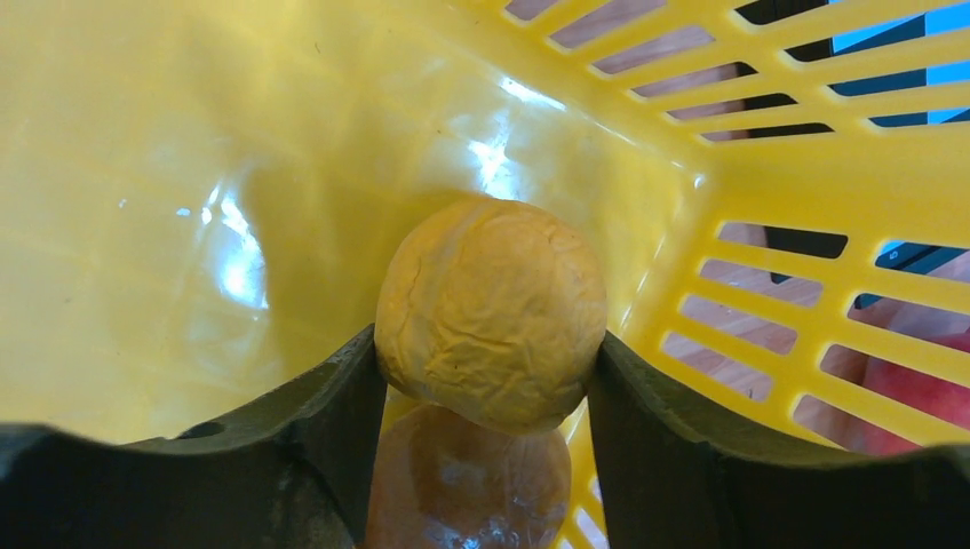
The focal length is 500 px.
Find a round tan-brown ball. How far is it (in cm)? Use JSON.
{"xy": [490, 332], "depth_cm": 11.0}
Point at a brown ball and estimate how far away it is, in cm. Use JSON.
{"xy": [469, 488], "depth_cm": 14.9}
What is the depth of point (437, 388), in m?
0.114
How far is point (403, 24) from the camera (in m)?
0.135
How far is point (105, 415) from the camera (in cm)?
13.7
